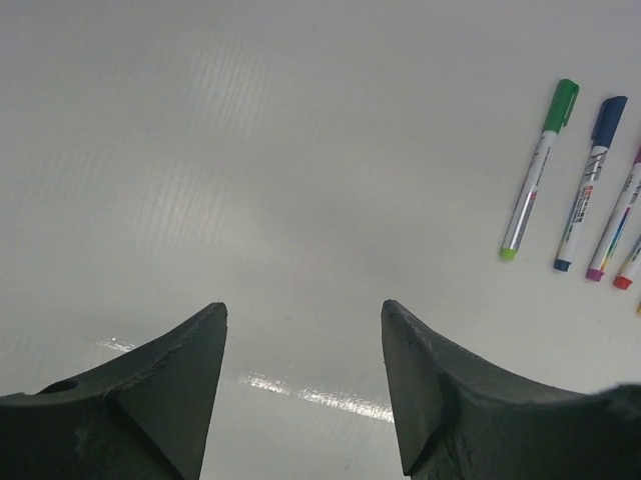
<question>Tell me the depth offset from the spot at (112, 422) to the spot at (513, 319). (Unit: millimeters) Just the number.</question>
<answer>231</answer>
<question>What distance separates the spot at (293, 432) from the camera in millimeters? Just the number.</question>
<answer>273</answer>
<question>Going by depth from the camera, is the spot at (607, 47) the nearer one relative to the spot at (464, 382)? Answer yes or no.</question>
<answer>No.</answer>
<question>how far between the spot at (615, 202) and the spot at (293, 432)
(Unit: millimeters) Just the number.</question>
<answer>306</answer>
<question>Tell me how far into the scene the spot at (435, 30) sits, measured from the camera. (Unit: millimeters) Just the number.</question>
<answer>277</answer>
